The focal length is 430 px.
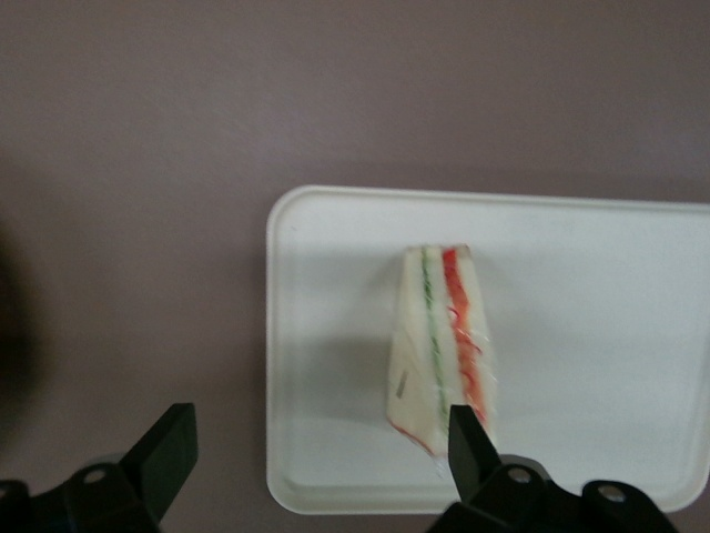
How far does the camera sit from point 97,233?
0.314 m

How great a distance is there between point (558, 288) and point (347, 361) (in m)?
0.177

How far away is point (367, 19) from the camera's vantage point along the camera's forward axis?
299mm

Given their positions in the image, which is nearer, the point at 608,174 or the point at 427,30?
the point at 427,30

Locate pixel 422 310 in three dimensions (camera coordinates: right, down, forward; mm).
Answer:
(43, 26, 292)

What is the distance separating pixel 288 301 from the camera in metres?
0.330

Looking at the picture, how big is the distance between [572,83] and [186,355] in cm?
35.6

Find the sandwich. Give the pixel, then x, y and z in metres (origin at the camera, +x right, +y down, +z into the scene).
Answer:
(438, 339), at (0.052, 0.043, 0.279)

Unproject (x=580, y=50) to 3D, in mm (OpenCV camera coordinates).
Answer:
(161, -161, 310)

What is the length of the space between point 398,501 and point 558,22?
39.3 centimetres

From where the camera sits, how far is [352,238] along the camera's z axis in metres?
0.324

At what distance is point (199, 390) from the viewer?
1.120ft

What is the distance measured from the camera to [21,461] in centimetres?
34.3

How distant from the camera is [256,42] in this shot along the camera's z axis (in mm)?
297

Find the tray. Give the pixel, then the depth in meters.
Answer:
(599, 288), 0.343 meters

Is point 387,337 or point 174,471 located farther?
point 387,337

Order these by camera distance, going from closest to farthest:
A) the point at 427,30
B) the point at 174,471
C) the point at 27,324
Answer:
1. the point at 174,471
2. the point at 427,30
3. the point at 27,324

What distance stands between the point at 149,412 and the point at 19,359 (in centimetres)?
10.4

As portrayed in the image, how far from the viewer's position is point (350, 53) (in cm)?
30.2
